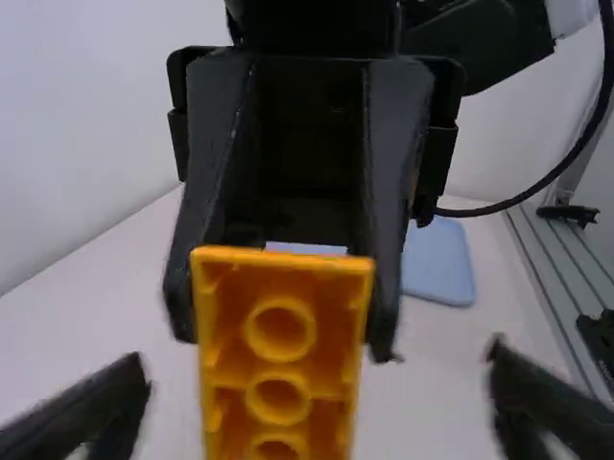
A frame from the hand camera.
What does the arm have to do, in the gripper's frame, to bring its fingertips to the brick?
Left by 0.007 m, then up by 0.021 m, then back by 0.018 m
